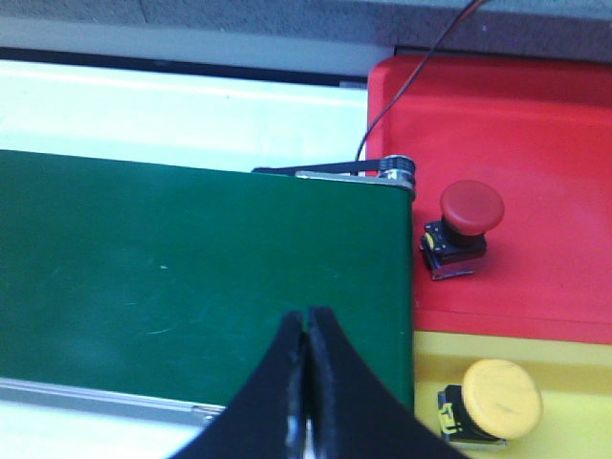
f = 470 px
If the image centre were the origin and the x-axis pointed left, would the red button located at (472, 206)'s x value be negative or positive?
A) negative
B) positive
A)
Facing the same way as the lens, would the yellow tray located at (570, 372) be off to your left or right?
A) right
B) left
A)
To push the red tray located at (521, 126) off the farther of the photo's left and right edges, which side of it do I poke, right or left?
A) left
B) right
B)
